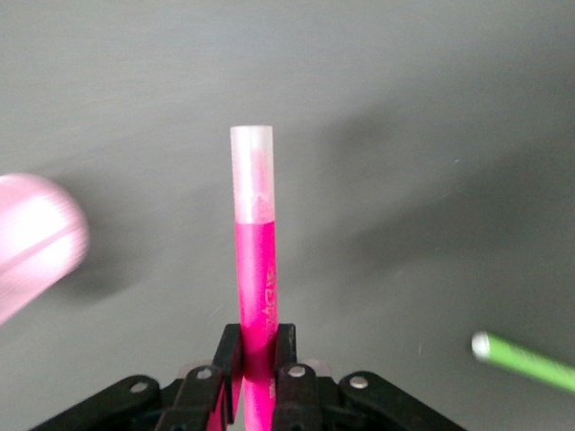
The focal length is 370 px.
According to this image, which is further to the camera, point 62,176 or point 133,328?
point 133,328

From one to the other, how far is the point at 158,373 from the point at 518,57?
336 mm

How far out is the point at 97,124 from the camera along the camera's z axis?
235mm

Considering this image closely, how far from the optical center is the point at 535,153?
0.780 ft

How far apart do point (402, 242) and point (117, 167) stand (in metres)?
0.20

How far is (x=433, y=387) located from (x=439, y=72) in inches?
9.35

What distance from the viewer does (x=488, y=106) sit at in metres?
0.23

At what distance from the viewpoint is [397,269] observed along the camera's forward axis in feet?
0.86

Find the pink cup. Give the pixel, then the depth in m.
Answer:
(18, 247), 0.207 m

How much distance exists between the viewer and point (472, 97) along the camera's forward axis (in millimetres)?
228

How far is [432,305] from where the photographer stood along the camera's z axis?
0.893ft

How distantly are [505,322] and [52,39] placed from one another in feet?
1.19

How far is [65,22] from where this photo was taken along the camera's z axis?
0.714 ft

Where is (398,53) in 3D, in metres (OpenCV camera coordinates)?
(0.066, -0.096, 0.221)

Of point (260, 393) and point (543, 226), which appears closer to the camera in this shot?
point (260, 393)

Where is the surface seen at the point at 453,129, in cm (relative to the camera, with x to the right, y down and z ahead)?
(10.5, -5.4, 23.4)

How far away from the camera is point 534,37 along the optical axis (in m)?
0.22

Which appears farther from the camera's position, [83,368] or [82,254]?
[83,368]

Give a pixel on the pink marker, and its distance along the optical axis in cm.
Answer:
(256, 266), 13.5 cm
